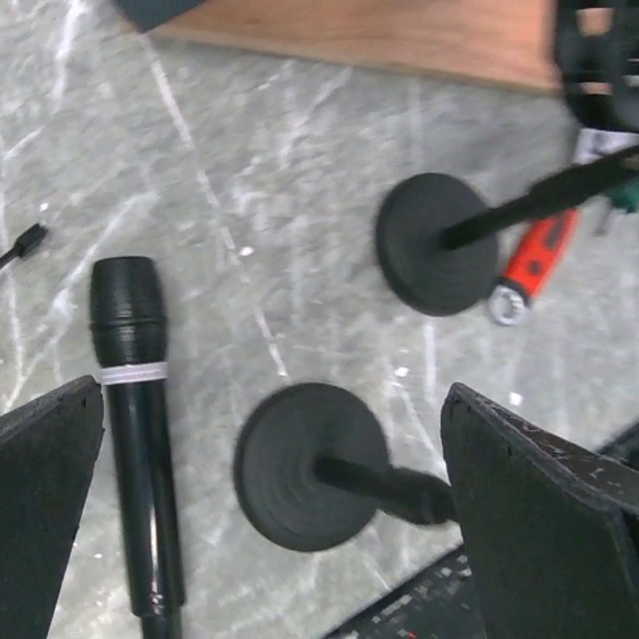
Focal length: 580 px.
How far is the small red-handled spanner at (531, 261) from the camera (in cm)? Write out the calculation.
Actual size ≈ 3.6 cm
Edge pixels: (513, 251), (550, 273)
Size in the image = sqrt((550 - 513)^2 + (273 - 251)^2) = 43 px
Distance = focal length * actual size / size in the image = 580 * 3.6 / 43 = 48.6 cm
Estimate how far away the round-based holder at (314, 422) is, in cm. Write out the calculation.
Actual size ≈ 10.8 cm
Edge pixels: (287, 547), (333, 386)
Size in the image = sqrt((333 - 287)^2 + (547 - 386)^2) = 167 px
Distance = focal length * actual size / size in the image = 580 * 10.8 / 167 = 37.5 cm
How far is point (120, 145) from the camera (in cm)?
36.6
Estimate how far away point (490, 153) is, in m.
0.47
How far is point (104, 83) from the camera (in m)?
0.37
